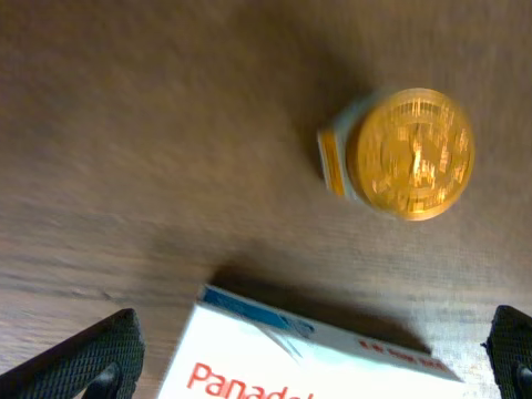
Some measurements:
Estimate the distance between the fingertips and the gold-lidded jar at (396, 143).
6 centimeters
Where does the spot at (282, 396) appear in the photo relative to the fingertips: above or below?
below
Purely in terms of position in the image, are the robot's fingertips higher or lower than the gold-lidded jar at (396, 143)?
lower
